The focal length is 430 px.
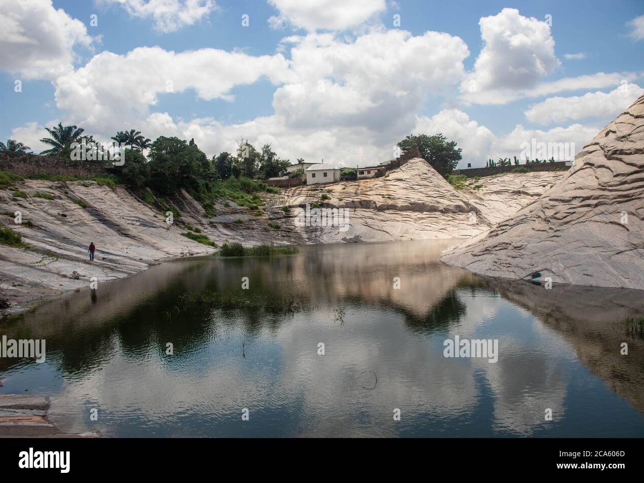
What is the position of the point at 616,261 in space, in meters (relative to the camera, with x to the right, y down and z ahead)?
(14.89, 1.00, 21.82)

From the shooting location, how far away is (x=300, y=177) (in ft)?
261

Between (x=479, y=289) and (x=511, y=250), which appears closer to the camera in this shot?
(x=479, y=289)

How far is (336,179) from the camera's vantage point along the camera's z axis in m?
78.5

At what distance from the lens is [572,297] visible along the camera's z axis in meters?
20.0

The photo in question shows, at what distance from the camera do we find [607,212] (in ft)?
76.9

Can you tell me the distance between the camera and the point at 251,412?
9390 millimetres

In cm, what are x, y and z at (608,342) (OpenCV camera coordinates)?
(886, 312, 1337)

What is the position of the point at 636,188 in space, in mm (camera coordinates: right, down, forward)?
(16852, -2828, 23148)

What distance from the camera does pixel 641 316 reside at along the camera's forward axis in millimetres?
15826

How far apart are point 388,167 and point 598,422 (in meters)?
73.1

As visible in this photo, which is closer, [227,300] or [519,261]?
[227,300]

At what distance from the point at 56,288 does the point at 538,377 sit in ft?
74.5

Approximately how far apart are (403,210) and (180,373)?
59947 mm

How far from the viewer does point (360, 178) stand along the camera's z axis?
79002 millimetres

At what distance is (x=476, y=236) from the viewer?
35.4 m

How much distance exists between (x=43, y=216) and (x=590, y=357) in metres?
36.9

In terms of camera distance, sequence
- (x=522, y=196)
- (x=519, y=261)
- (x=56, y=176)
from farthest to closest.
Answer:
(x=522, y=196) > (x=56, y=176) > (x=519, y=261)

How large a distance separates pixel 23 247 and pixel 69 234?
7.87 m

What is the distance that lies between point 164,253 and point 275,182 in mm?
40454

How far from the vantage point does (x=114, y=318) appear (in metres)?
17.3
